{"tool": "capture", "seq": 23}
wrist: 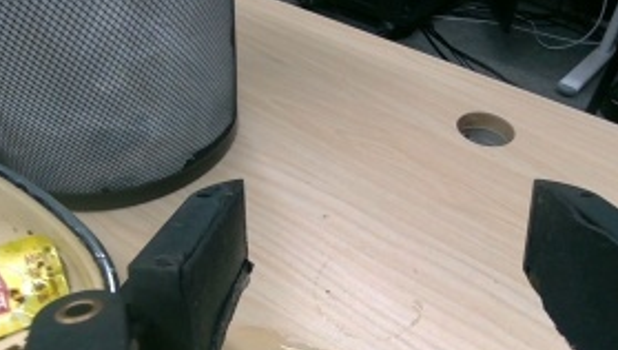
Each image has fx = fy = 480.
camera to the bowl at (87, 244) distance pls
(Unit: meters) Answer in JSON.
{"value_m": 0.151}
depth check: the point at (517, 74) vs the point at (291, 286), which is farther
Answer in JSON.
{"value": "point at (517, 74)"}
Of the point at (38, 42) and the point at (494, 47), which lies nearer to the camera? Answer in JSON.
{"value": "point at (38, 42)"}
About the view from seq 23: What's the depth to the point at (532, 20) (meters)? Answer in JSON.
{"value_m": 2.006}
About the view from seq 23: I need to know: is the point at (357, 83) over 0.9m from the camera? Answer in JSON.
{"value": false}
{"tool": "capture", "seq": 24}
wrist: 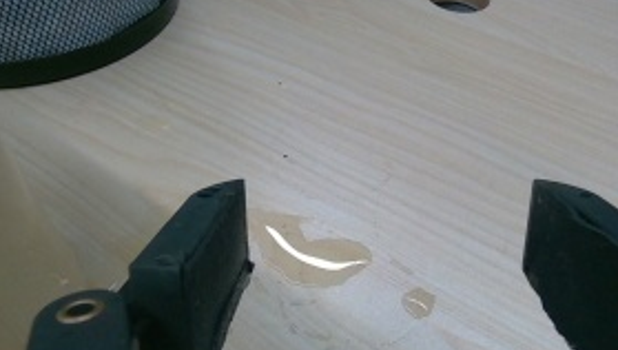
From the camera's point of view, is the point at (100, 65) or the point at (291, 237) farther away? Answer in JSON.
{"value": "point at (100, 65)"}
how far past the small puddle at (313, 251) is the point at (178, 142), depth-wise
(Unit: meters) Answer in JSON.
{"value_m": 0.047}
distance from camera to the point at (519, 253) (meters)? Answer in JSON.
{"value_m": 0.214}
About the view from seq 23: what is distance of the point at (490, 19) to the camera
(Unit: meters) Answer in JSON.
{"value_m": 2.027}
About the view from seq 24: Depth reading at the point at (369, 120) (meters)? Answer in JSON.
{"value_m": 0.275}
